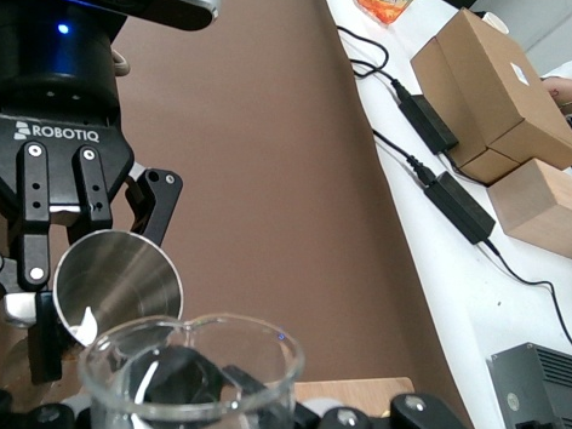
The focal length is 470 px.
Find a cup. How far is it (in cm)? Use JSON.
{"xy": [194, 396], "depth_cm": 14.1}
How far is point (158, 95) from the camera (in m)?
0.508
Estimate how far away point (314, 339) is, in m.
0.434
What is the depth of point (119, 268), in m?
0.192
